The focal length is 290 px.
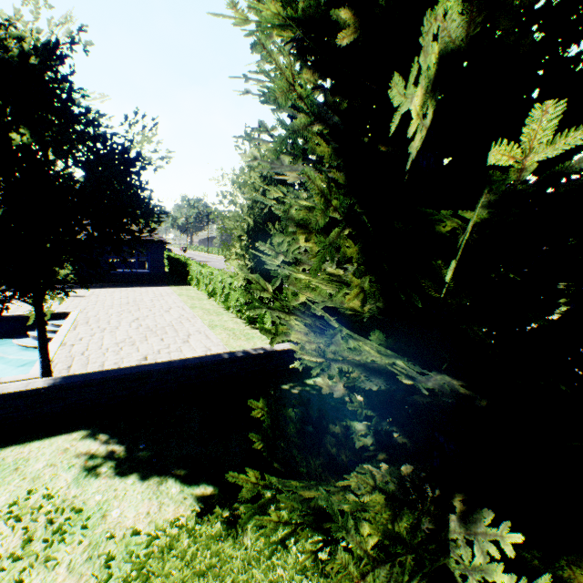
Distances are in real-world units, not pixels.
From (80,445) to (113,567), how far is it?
8.26ft

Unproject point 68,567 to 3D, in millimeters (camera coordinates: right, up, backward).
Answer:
(-2419, -3003, -3166)

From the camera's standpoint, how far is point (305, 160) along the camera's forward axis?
10.7 ft

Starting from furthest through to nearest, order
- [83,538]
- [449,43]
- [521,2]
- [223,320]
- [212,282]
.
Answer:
[212,282] > [223,320] > [83,538] > [449,43] > [521,2]

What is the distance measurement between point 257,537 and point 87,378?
445cm

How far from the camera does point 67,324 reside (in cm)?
1166

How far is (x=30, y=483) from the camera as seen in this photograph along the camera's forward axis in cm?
422

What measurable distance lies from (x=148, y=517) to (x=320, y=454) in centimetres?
241

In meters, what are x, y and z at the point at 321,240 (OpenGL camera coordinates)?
(0.18, 0.32, -1.82)

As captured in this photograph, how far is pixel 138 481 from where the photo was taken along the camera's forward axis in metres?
4.33

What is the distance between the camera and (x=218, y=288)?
16047 mm

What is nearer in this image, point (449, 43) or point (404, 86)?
point (449, 43)

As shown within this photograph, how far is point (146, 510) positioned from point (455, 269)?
4815mm

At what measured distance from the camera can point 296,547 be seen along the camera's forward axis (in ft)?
11.2

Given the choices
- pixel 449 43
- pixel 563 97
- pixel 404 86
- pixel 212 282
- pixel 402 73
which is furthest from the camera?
pixel 212 282

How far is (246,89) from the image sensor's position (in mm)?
3428

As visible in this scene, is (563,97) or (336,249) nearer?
(563,97)

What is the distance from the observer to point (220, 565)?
10.6ft

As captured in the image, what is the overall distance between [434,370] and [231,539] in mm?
3246

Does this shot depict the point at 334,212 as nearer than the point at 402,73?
Yes

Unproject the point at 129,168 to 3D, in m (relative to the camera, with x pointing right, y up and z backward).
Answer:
(-3.27, 2.48, -5.90)

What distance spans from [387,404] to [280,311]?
1.73 metres

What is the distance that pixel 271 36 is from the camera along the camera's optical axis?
311 cm
